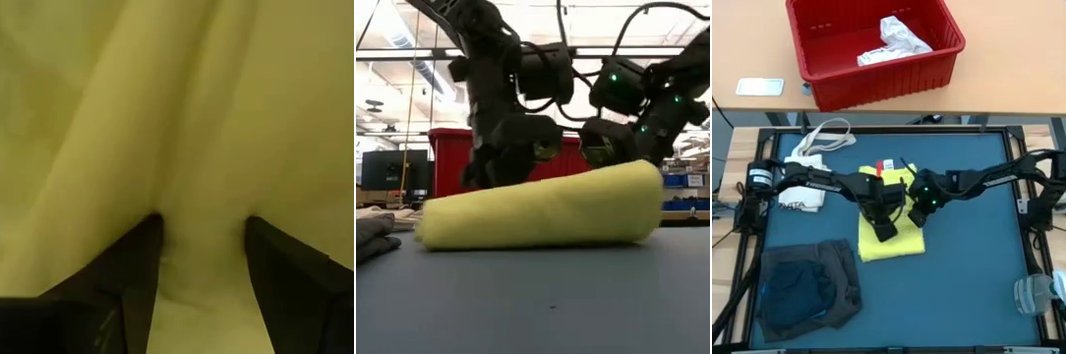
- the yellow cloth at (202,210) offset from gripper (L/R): left 2 millimeters
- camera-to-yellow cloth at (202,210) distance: 112 millimeters
